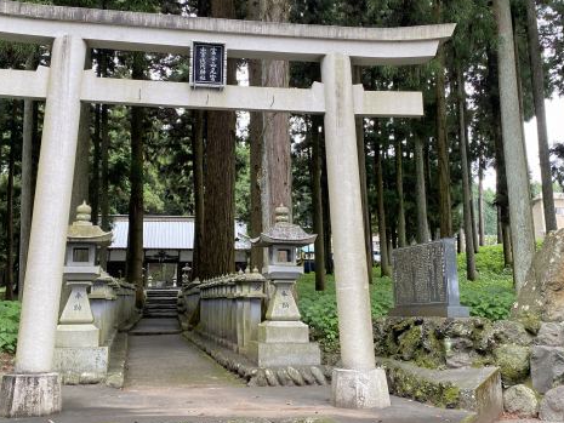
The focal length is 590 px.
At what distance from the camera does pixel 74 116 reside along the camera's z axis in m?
5.80

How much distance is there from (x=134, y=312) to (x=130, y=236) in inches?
97.9

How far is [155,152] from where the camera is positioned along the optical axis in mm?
23071

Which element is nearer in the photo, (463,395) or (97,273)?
(463,395)

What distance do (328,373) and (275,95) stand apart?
13.2 feet

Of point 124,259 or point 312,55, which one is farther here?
point 124,259

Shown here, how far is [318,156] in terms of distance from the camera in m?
18.3

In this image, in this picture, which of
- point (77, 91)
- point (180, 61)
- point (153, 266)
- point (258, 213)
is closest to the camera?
point (77, 91)

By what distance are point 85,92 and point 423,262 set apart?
513 centimetres

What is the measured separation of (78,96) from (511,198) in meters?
8.97

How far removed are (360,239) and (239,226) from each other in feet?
95.0

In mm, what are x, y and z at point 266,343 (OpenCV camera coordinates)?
(-229, 1872, 8422)

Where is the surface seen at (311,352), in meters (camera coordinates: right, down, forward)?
(0.41, 2.01, 8.54)

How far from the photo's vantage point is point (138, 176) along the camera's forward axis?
60.9ft

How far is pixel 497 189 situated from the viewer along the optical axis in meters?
20.6

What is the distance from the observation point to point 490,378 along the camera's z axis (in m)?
6.41

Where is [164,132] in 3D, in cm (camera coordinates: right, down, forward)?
(-472, -317, 2321)

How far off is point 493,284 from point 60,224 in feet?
45.5

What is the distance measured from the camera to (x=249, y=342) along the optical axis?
972 centimetres

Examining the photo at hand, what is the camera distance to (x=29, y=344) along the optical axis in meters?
5.44

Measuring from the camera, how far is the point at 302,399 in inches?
265

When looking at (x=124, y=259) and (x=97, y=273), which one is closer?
(x=97, y=273)

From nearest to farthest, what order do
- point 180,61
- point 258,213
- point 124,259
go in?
point 258,213
point 180,61
point 124,259
